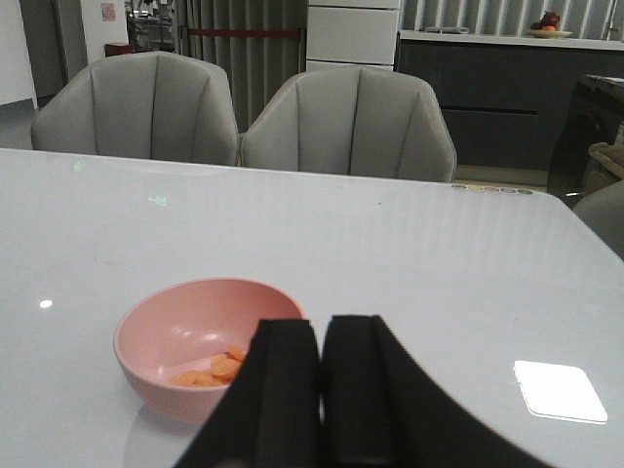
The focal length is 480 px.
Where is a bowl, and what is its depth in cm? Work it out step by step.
Position in the image: (185, 324)
Edges: (138, 395), (247, 279)
Span in pixels = √((247 − 138)² + (395 − 279)²) = 159 px
Actual span ≈ 12.7 cm
Distance from the camera = focal length × actual span / span in pixels = 480 × 12.7 / 159 = 38.3 cm
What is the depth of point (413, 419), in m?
0.075
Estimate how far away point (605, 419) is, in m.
0.360
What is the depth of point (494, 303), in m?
0.502
